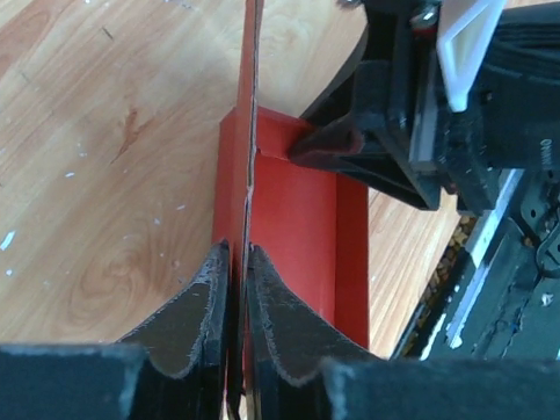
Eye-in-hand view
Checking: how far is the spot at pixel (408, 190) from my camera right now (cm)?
23.7 cm

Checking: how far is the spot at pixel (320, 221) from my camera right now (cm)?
27.9 cm

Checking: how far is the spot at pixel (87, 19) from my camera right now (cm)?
22.5 cm

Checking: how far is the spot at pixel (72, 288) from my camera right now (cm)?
21.5 cm

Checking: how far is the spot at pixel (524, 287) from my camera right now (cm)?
38.4 cm

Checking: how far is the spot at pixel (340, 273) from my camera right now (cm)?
27.7 cm

